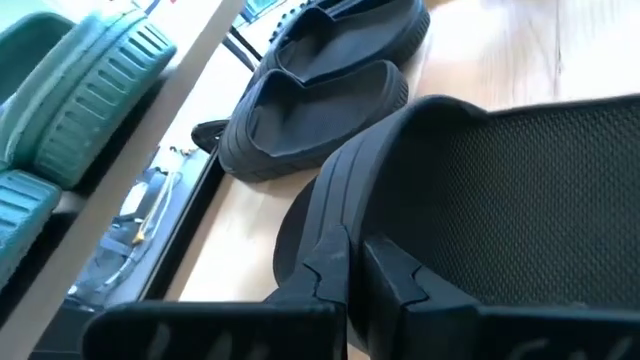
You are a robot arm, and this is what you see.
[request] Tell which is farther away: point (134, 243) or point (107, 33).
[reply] Point (134, 243).
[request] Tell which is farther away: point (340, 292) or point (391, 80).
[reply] Point (391, 80).
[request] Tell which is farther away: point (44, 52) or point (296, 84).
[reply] Point (296, 84).
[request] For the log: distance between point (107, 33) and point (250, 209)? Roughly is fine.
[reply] Approximately 219 mm.
